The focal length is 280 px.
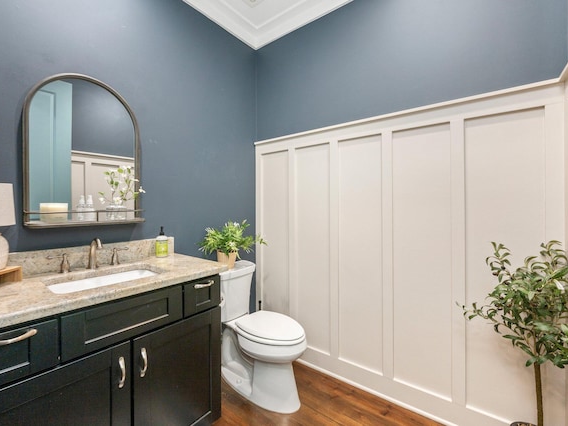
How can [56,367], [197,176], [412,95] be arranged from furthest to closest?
[197,176] > [412,95] > [56,367]

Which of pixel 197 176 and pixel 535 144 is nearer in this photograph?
pixel 535 144

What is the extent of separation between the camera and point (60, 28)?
1.46 metres

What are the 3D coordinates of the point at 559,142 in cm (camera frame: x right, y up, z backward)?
(132, 34, -140)

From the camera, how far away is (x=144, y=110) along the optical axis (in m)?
1.83

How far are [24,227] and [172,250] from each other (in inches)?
31.9

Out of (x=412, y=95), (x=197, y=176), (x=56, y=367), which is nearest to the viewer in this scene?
(x=56, y=367)

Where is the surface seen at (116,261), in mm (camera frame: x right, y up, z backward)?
(-997, -288, -1641)

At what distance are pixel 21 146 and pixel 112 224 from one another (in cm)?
58

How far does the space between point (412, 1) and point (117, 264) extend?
2.45 meters

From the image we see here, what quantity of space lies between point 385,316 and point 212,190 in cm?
157

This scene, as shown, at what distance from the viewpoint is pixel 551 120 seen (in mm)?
1421

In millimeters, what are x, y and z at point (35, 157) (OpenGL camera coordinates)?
(-1258, 281, -1382)

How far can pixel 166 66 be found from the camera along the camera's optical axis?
76.9 inches

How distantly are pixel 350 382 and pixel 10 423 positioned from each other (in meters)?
1.87

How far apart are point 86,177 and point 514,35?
2444 millimetres

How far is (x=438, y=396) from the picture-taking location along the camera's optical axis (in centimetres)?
171

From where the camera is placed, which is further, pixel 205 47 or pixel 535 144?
pixel 205 47

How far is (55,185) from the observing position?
1.45m

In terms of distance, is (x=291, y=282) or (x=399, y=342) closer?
(x=399, y=342)

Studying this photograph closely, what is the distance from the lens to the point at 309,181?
2.26 metres

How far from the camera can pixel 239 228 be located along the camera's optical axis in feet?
7.69

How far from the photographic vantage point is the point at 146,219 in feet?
6.06
